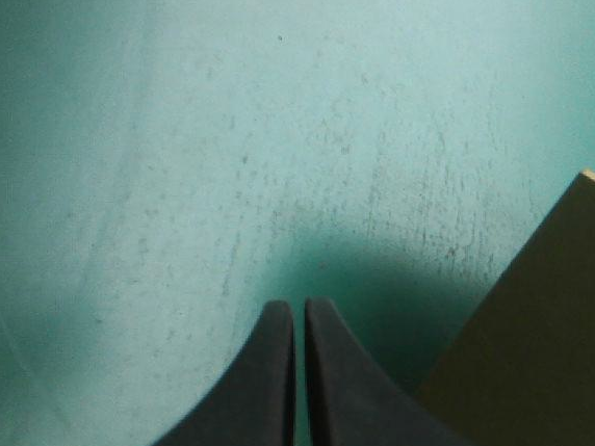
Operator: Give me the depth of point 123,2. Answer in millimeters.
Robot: About 264 mm.
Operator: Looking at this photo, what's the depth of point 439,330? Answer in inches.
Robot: About 14 in.
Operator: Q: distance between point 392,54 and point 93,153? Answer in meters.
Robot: About 0.22 m.
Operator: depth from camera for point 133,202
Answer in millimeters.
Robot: About 254 mm.
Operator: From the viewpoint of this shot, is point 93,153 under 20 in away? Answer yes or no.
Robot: Yes.
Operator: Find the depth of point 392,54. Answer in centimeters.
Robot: About 36 cm.
